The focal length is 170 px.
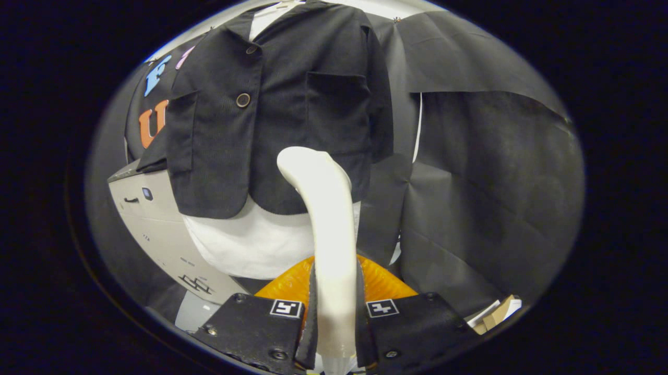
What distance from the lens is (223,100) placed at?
163mm

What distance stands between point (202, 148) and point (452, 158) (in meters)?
0.784

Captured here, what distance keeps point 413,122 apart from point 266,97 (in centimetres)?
71.8

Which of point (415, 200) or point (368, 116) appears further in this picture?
point (415, 200)

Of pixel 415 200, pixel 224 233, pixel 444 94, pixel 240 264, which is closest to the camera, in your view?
pixel 224 233

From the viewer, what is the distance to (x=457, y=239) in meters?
0.570

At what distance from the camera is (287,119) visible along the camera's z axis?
0.202 m

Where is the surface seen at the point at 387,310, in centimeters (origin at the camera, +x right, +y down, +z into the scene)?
(2.4, 6.8, 5.9)

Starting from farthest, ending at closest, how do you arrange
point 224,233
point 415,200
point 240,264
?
point 415,200, point 240,264, point 224,233

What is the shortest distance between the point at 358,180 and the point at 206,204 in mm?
240

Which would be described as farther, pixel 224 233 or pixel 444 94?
pixel 444 94

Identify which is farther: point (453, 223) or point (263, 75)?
point (453, 223)

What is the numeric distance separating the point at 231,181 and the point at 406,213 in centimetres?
80.5

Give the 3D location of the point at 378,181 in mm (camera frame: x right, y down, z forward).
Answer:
(193, -49, 810)

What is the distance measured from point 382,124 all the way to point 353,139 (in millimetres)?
140

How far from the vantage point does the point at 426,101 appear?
0.611 metres

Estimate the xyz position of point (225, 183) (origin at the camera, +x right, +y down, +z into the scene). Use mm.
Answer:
(-158, -11, 196)

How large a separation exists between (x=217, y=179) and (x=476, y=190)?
0.751 m

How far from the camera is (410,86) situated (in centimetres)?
57.0

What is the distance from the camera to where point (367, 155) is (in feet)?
0.840

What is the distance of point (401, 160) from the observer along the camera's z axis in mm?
750

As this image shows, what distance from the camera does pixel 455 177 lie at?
1.878 feet

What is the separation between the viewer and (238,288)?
404 millimetres
